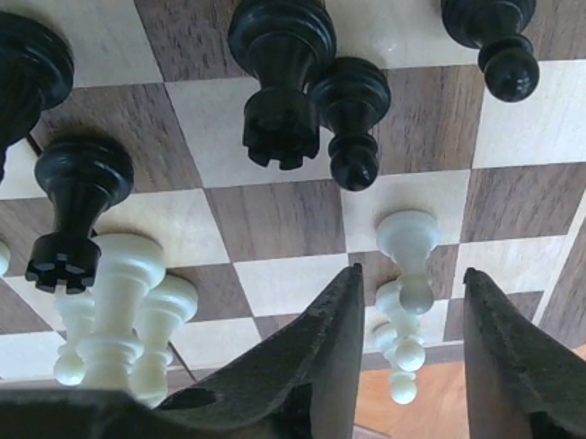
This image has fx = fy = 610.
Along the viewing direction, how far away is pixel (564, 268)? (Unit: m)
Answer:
0.170m
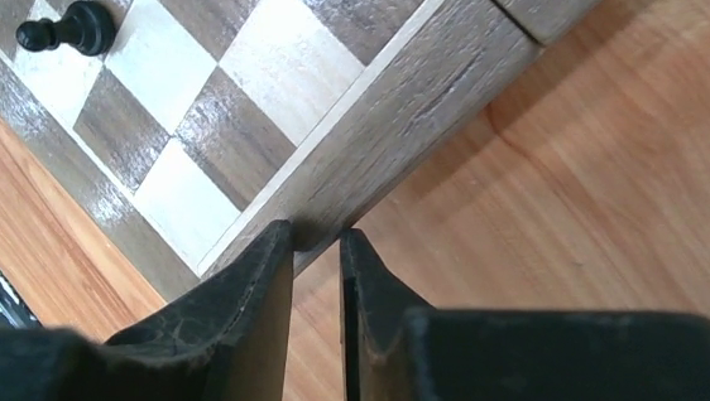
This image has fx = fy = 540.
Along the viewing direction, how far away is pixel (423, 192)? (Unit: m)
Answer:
0.158m
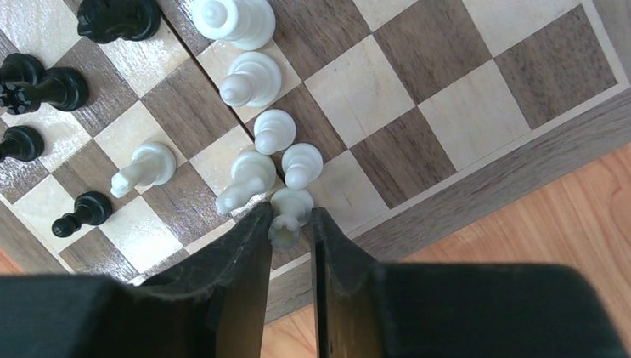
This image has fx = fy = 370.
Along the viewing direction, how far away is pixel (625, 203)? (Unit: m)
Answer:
0.166m
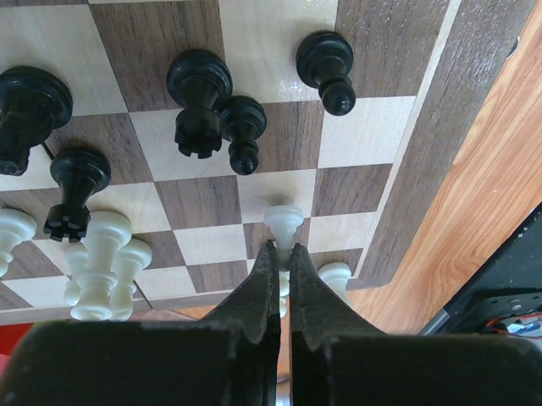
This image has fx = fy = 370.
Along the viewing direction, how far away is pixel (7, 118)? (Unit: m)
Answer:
0.087m
